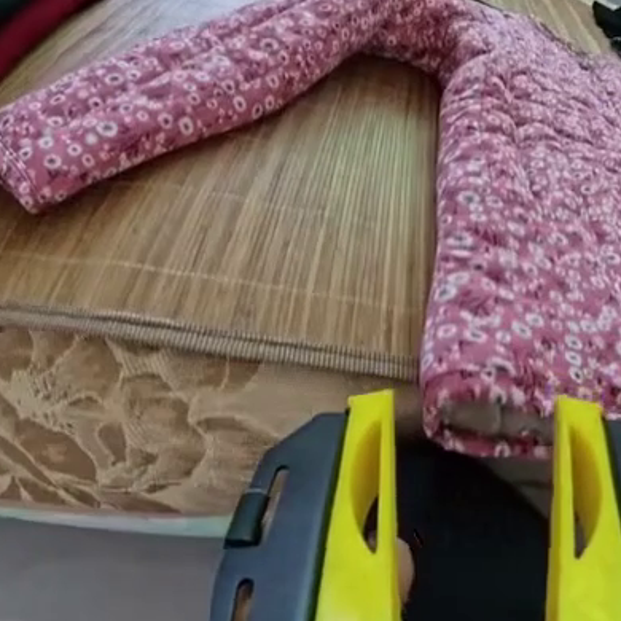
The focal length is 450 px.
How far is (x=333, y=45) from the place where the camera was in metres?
0.390

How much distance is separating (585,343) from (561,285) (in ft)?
0.154

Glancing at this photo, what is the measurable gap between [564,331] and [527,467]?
91 mm

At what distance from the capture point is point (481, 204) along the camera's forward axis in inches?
11.88

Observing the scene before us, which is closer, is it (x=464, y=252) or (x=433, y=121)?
(x=464, y=252)

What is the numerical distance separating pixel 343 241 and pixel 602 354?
0.622 ft

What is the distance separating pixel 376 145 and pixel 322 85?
0.105 metres

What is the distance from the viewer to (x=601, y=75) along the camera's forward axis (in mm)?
590

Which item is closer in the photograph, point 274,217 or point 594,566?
point 594,566

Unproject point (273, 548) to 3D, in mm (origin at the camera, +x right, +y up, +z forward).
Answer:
(-9, -43, 78)

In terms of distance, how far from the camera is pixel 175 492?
11.87 inches

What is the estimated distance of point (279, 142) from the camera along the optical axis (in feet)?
1.213

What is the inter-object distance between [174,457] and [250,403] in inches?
2.63

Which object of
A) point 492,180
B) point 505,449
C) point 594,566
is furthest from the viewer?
point 492,180

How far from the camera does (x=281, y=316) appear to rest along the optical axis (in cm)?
27.0

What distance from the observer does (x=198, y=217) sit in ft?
1.015

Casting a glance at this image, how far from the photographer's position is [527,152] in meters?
0.373

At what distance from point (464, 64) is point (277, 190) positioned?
236 millimetres

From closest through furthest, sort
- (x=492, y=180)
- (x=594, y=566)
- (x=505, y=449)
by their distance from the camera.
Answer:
1. (x=594, y=566)
2. (x=505, y=449)
3. (x=492, y=180)

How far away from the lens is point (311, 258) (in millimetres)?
300

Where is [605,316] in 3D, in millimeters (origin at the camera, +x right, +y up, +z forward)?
(200, 4, 266)

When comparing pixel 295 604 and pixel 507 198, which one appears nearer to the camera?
pixel 295 604

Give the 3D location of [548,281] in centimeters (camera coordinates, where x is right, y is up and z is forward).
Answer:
(15.6, 2.5, 27.4)
